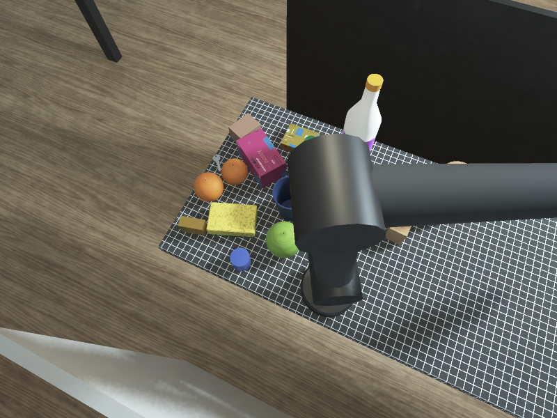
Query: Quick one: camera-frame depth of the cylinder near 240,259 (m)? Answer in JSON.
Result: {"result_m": 0.835}
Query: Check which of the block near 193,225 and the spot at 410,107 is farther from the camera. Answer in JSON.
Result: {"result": "spot at 410,107"}
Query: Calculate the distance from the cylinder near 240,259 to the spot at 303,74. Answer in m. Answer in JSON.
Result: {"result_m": 0.765}
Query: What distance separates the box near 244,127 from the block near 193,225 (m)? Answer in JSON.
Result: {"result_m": 0.296}
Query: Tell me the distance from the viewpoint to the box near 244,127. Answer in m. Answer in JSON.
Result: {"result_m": 0.979}
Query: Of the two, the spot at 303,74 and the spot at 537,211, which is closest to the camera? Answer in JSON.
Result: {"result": "spot at 537,211"}
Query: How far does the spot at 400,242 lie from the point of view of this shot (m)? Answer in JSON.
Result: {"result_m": 0.869}
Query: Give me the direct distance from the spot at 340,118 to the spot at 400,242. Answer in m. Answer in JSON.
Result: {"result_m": 0.689}
